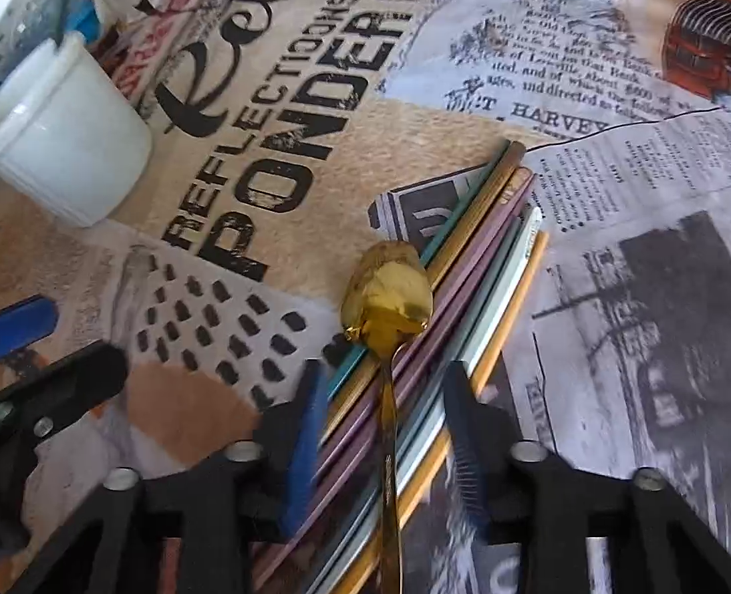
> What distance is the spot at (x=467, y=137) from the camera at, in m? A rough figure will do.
Around 0.17 metres
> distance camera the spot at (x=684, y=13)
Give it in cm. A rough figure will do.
Around 17 centimetres
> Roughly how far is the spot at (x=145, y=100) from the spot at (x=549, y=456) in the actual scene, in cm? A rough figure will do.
Around 32 centimetres
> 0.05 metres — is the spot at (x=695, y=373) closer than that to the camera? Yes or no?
No
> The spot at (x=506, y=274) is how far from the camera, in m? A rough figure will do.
Around 0.15 metres
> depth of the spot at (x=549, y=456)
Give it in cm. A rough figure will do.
Around 8 centimetres
